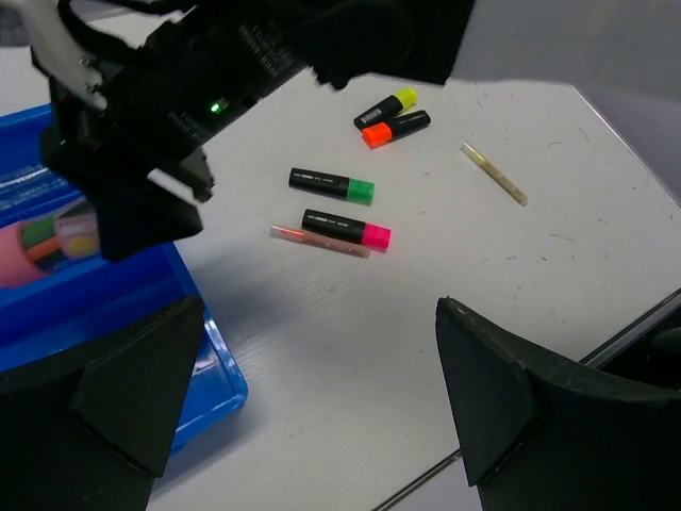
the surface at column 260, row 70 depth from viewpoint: 212 mm.
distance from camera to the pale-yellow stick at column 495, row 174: 572 mm.
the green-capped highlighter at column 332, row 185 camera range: 509 mm.
